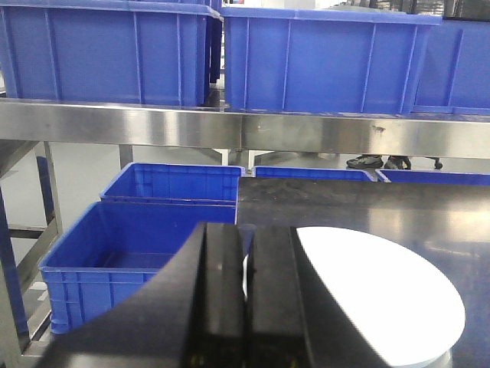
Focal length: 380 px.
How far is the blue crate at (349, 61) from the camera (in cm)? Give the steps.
True size ≈ 32.5 cm
Edges: (225, 58), (421, 64)
Size in pixels = √((421 - 225)² + (64 - 58)²) = 196 px
Depth = focal length · true size / size in pixels = 380 · 32.5 / 196 = 63.0 cm
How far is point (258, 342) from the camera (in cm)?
7.1
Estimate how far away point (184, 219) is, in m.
1.161
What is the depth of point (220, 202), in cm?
115.9
